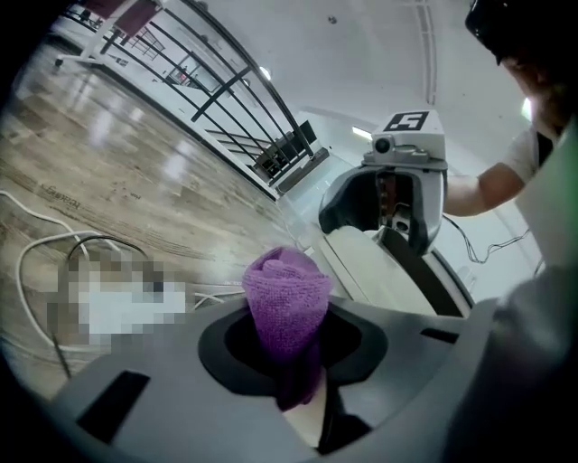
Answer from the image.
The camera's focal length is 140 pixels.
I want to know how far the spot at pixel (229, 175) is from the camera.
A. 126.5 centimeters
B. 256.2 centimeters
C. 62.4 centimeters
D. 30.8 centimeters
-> A.
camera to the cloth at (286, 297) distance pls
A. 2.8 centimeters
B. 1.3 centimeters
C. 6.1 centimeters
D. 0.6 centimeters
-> C.
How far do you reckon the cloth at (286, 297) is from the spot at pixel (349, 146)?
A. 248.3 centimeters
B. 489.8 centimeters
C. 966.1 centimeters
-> B.
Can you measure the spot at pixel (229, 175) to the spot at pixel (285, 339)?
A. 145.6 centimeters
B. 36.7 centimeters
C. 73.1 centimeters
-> A.
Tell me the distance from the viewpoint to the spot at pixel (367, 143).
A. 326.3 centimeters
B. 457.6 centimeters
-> A.
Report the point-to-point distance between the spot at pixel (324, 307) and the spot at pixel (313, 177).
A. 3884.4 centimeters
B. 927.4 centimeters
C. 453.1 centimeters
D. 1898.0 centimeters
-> C.
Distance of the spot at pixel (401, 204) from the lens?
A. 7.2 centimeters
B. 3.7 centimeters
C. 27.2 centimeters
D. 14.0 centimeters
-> D.
